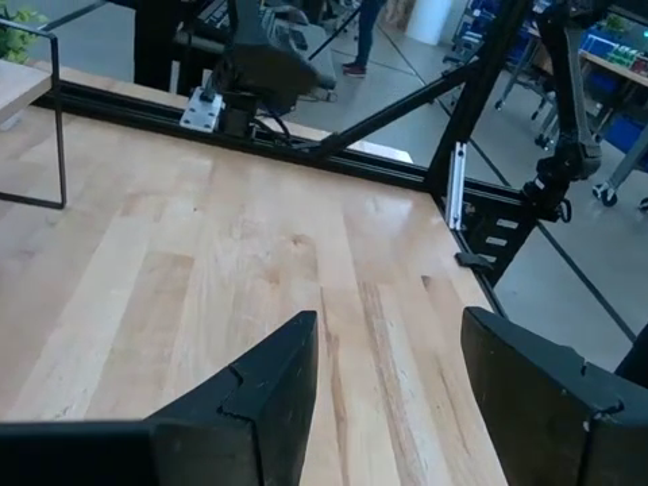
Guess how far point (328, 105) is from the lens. Roughly 338 centimetres from the viewpoint.
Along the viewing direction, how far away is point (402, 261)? It's about 59 centimetres away.
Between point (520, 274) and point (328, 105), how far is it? About 189 centimetres apart.
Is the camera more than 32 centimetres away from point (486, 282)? yes
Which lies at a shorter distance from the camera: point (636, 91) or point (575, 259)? It's point (575, 259).
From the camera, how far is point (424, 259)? I'd estimate 61 centimetres.
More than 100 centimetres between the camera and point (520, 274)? yes
